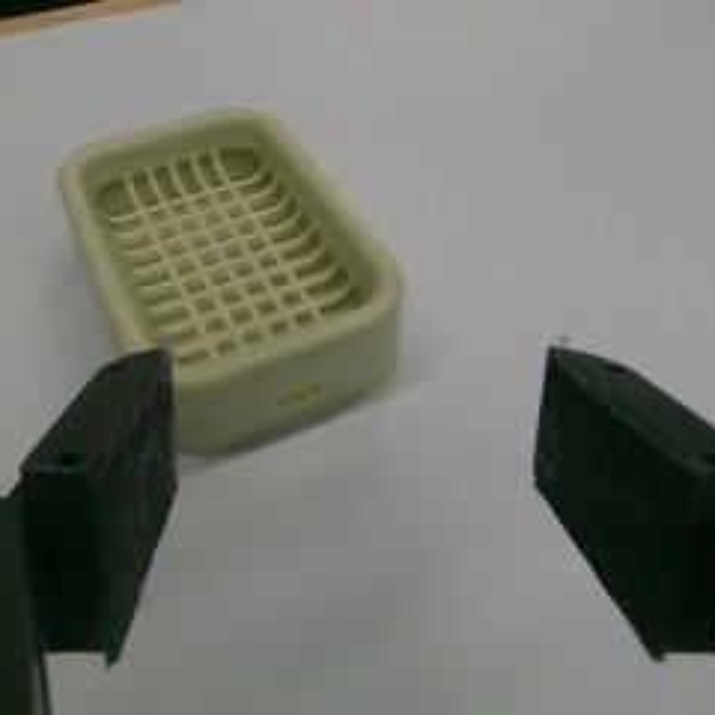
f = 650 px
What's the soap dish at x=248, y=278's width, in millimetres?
approximately 84 mm

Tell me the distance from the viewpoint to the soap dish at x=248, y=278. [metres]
approximately 0.213 m

